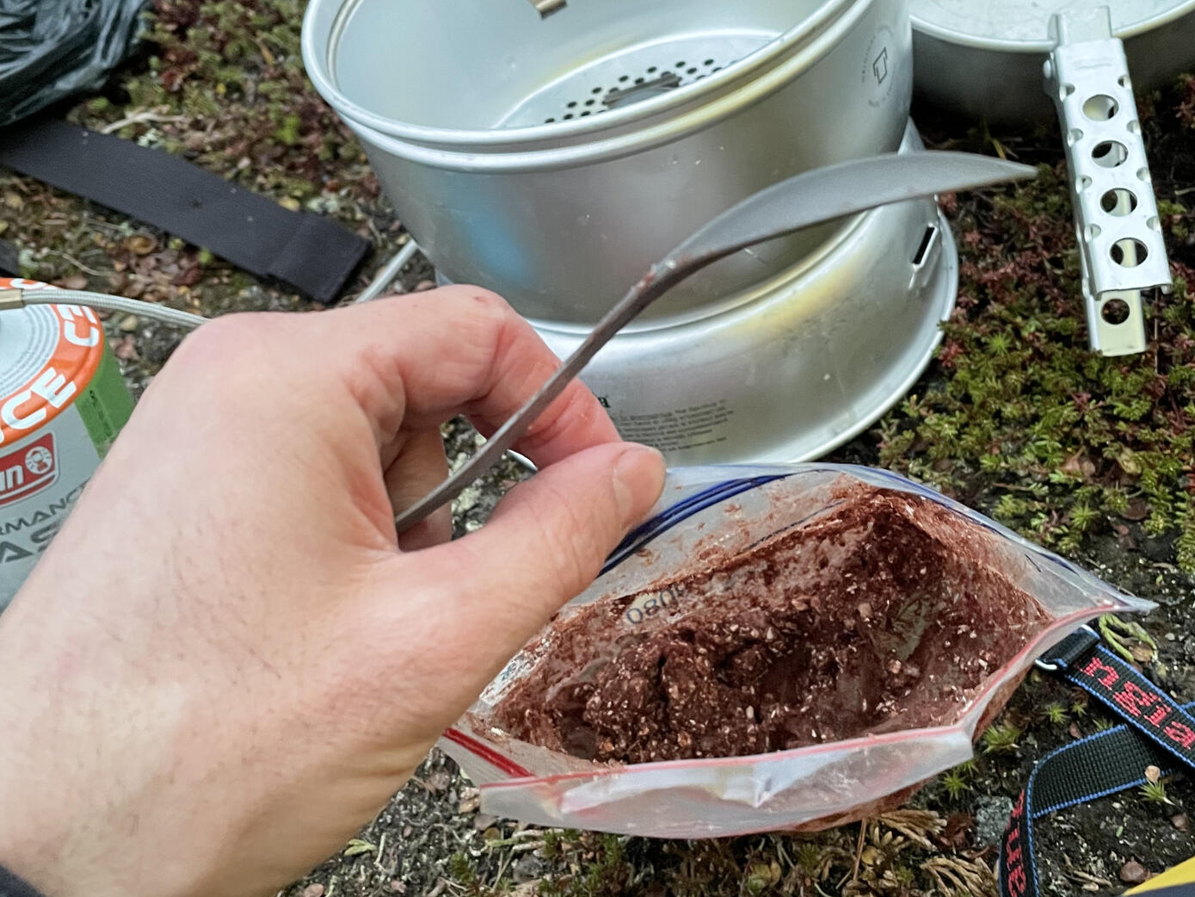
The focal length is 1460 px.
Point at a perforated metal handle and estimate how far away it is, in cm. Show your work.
Position in the image: (1105, 178)
Endpoints: (1084, 16), (1130, 351)
Size in pixels = sqrt((1130 - 1084)^2 + (351 - 16)^2) = 338 px
True size ≈ 11.0 cm
Distance = focal length * true size / size in pixels = 1460 * 11.0 / 338 = 47.5 cm
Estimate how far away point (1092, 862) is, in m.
0.41
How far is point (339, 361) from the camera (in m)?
0.30
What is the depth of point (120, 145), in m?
0.67
